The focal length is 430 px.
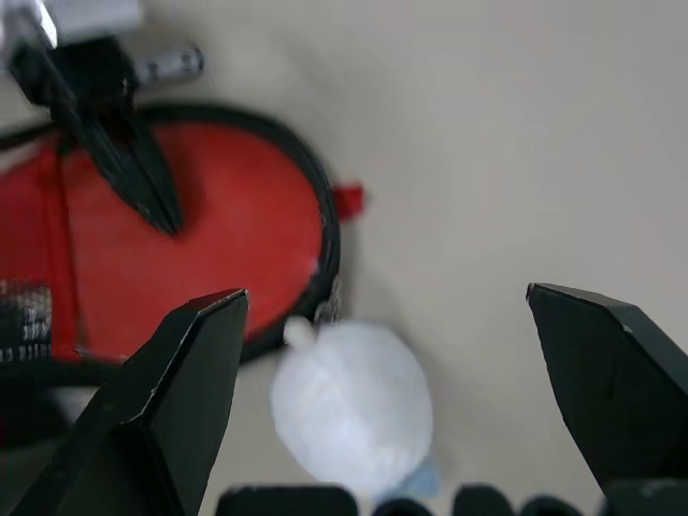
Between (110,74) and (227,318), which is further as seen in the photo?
(110,74)

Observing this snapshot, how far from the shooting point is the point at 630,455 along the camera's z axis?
0.068 meters

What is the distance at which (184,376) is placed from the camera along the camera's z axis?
0.066m

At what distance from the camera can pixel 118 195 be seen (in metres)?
0.227

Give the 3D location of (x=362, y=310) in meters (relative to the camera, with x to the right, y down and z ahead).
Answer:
(0.014, 0.031, 0.256)

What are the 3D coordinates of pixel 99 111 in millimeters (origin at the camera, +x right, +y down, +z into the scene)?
(-122, -75, 214)

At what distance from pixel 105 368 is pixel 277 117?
0.610 ft

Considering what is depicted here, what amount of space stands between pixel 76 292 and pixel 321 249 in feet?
0.457

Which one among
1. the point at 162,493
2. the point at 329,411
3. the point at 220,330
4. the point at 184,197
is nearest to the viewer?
the point at 162,493

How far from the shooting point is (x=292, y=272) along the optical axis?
0.248 m

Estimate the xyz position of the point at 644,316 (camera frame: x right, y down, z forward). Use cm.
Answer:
(5.4, 1.0, 7.4)

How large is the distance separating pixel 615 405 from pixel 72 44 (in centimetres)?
24.7

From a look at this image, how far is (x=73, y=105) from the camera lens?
0.658ft

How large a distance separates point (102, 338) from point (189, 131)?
0.435 feet

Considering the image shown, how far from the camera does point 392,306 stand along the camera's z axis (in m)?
0.260

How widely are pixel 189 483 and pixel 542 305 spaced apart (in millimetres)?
80

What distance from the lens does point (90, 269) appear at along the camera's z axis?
0.782ft

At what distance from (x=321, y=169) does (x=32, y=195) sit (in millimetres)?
169

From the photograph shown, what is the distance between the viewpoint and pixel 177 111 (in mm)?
265

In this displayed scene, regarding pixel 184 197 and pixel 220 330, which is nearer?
pixel 220 330

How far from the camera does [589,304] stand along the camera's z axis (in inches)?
3.14

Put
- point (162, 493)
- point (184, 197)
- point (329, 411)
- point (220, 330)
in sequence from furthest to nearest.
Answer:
point (184, 197) > point (329, 411) > point (220, 330) > point (162, 493)

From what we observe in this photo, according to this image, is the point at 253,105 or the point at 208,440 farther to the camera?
the point at 253,105
